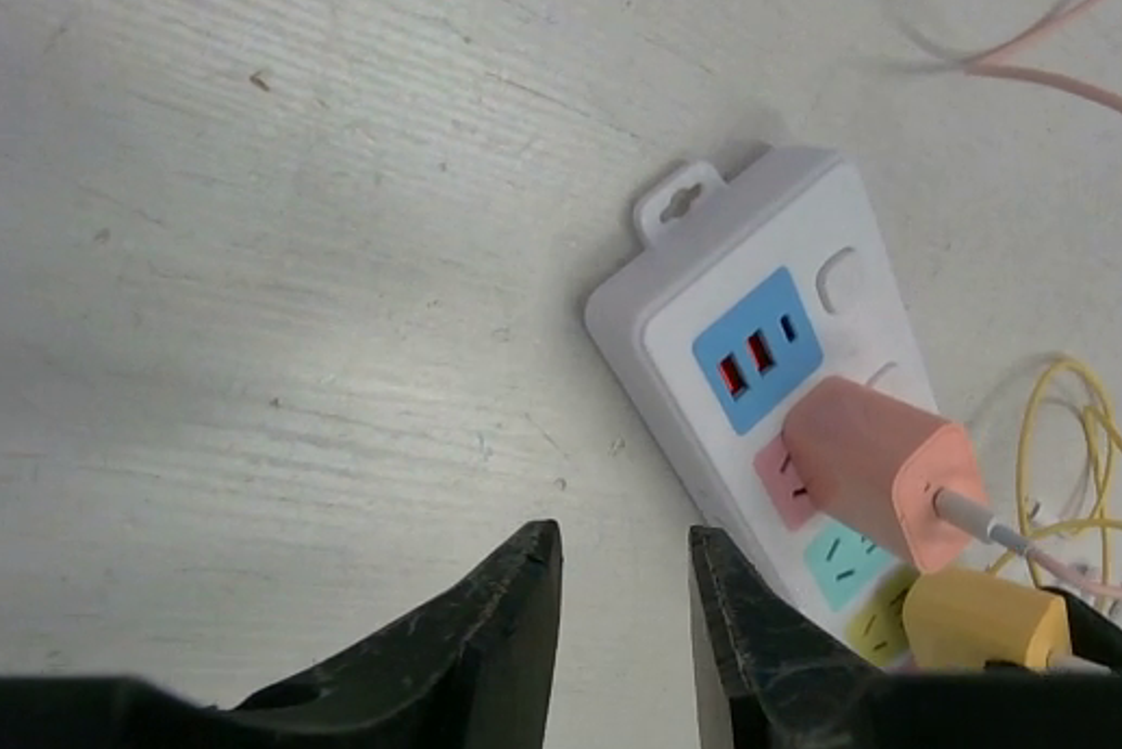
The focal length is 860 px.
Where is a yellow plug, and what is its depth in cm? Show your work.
Position in the image: (969, 619)
Edge pixels: (903, 618), (1066, 618)
Span in pixels = 1066 − 903 = 163 px
Physical span ≈ 5.0 cm
Distance from the camera = focal length × physical span ÷ span in pixels = 860 × 5.0 ÷ 163 = 26.4 cm
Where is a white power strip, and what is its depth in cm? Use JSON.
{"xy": [758, 294], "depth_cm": 21.6}
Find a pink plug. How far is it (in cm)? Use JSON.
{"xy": [873, 456], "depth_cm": 21.2}
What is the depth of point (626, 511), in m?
0.258
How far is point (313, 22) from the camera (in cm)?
17.2
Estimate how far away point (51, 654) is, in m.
0.186
